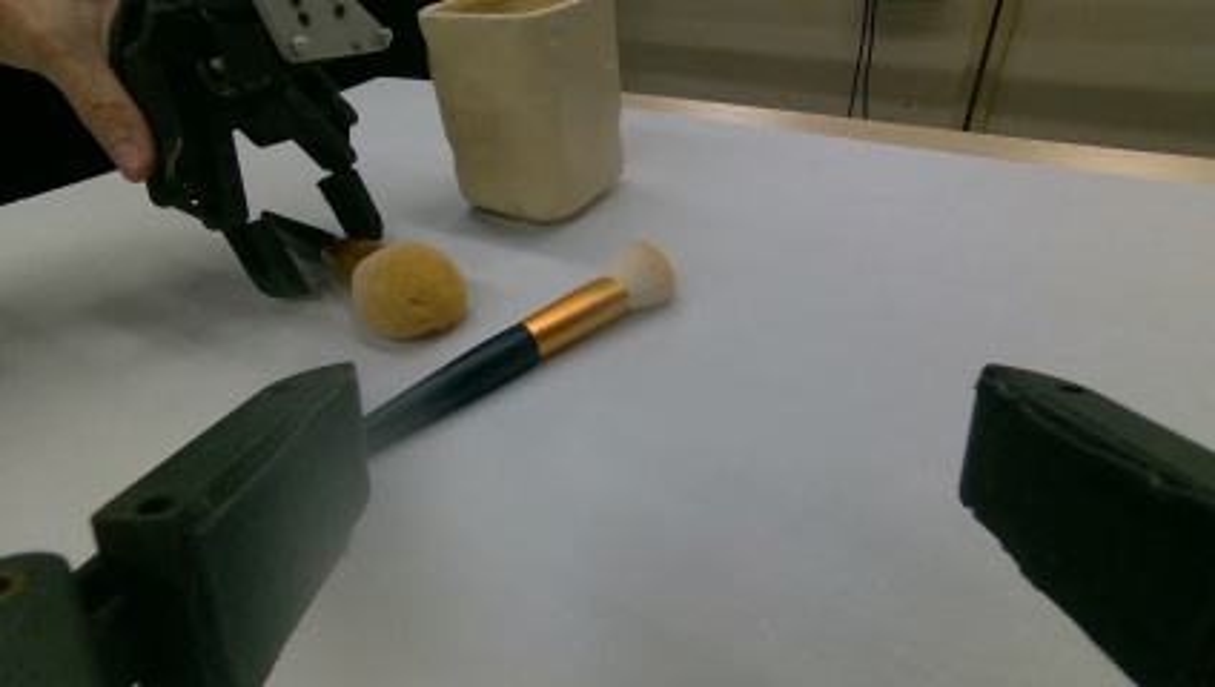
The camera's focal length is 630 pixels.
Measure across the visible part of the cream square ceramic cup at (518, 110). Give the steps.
True span: about 9.6 cm
Endpoints: (443, 114), (621, 106)
Apparent span = sqrt((621 - 443)^2 + (114 - 106)^2) = 178 px
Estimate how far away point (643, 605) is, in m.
0.166
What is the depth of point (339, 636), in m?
0.166
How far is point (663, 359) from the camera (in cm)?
24.6
